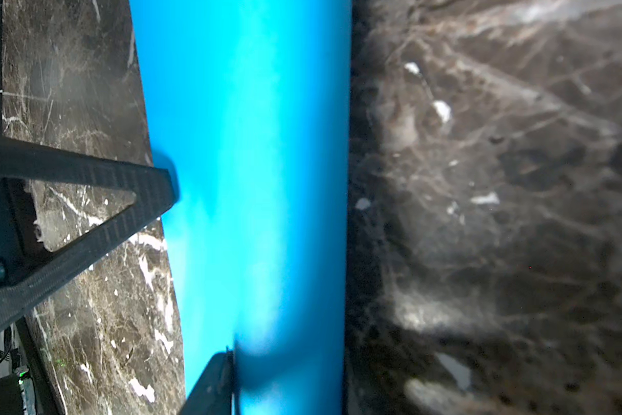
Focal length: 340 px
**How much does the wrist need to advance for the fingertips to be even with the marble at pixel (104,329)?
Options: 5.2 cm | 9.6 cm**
9.6 cm

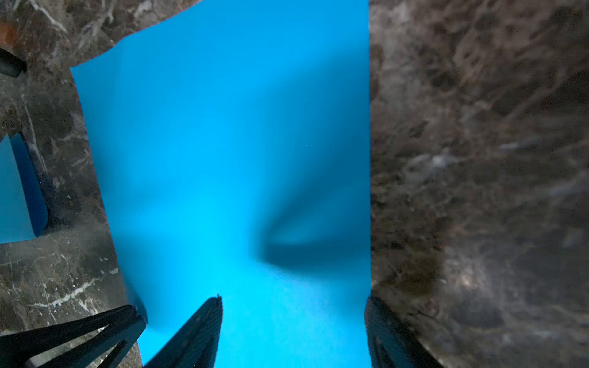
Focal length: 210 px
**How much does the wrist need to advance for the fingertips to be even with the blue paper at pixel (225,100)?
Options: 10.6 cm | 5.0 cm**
5.0 cm

